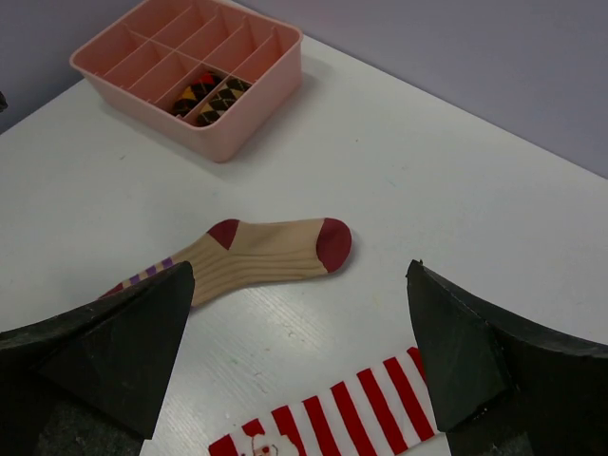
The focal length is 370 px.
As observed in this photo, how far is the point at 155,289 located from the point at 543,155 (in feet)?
1.825

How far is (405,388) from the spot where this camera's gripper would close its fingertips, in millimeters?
301

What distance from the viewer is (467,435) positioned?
0.090m

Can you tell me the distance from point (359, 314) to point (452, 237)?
0.508 feet

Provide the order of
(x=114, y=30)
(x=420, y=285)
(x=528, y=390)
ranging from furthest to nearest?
(x=114, y=30) → (x=420, y=285) → (x=528, y=390)

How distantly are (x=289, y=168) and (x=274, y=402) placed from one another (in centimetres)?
30.7

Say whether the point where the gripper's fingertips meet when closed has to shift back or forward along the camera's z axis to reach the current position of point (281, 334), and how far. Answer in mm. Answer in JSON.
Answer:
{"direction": "forward", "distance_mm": 279}

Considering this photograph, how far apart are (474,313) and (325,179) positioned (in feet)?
1.449

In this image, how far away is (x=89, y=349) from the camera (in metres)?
0.082

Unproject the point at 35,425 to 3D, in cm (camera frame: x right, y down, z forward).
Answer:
(-5.1, 3.7, 6.8)

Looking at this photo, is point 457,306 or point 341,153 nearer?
point 457,306

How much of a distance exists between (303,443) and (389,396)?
10.0 cm

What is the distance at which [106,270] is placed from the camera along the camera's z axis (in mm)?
488

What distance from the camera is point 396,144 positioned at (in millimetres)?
544

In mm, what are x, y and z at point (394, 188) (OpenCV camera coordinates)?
(113, -51, 508)

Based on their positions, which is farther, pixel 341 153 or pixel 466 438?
pixel 341 153

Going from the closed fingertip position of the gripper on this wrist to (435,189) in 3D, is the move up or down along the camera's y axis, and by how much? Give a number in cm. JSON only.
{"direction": "up", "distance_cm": 6.8}

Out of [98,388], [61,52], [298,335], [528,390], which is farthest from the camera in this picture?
[61,52]

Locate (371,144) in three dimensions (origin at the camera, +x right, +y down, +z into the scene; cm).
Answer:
(8.8, -11.9, 54.8)

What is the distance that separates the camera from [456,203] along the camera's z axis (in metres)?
0.489

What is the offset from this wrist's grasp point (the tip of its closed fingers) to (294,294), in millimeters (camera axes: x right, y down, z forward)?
(-16, 63, 300)

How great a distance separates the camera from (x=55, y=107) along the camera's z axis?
2.127 ft

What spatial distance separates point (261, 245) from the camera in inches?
18.50

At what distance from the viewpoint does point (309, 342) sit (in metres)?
0.422

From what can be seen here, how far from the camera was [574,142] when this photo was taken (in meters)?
0.479

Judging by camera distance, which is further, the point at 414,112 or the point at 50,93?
the point at 50,93

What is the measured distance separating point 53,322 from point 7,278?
538mm
